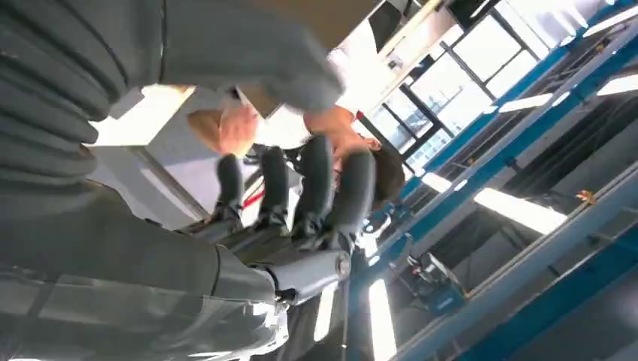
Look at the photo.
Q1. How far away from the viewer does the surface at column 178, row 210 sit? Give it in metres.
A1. 1.619

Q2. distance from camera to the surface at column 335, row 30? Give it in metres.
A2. 0.412

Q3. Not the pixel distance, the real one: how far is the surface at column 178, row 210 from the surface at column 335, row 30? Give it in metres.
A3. 1.445

